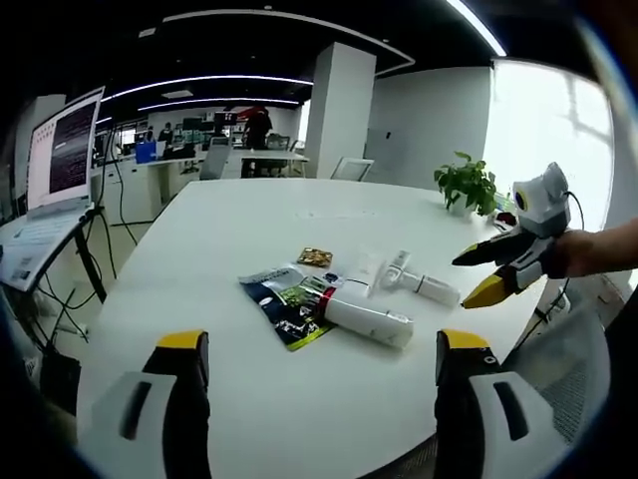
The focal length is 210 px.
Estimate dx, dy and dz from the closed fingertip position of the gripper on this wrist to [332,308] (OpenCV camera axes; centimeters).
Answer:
(1.3, 4.0, 13.9)

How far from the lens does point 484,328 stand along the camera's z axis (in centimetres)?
27.0

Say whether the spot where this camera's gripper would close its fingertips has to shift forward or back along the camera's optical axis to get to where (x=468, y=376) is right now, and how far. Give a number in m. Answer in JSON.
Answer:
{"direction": "back", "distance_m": 0.067}

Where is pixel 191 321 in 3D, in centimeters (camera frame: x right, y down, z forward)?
(-18.3, 11.4, 23.4)

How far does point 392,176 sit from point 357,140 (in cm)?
86.7

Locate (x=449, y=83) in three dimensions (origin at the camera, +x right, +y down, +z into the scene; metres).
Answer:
(1.773, -2.207, 1.970)

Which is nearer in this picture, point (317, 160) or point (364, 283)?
point (364, 283)

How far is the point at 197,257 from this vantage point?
37.0 cm

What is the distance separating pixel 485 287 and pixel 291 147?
15.243 feet

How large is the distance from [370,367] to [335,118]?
3.03 m

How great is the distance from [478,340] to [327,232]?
0.49 meters

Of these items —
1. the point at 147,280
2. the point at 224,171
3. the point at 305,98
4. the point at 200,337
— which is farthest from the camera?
the point at 305,98

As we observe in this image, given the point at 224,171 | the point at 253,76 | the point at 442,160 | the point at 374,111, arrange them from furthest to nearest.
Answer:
the point at 253,76, the point at 374,111, the point at 442,160, the point at 224,171

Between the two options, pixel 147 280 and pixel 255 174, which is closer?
pixel 147 280

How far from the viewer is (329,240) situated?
0.51 metres

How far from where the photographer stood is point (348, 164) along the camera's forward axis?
51.97 inches

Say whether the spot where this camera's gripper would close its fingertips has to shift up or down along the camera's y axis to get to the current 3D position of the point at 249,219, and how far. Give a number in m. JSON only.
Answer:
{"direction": "up", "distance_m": 0.108}

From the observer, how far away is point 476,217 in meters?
1.04

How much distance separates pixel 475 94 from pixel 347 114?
1.87 meters

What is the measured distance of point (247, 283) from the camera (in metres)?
0.32

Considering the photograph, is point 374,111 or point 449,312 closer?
point 449,312

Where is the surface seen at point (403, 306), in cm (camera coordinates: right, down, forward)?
(13.2, 11.3, 32.3)

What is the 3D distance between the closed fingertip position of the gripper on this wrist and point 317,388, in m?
0.13

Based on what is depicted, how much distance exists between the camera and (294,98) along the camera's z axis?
5.67 metres

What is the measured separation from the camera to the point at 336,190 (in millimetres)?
1011

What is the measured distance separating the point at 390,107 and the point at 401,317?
387.5 centimetres

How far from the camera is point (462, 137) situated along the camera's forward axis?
2.06m
